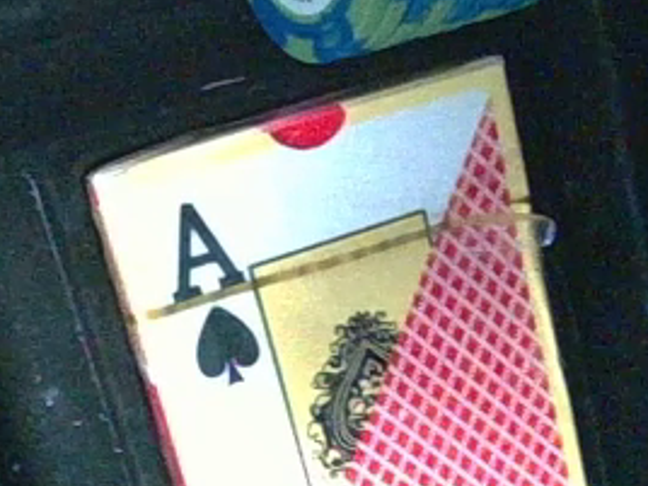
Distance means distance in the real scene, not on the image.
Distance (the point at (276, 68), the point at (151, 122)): 22 mm
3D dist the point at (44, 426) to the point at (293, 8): 77 mm
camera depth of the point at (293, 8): 145 mm
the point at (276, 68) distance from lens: 147 mm
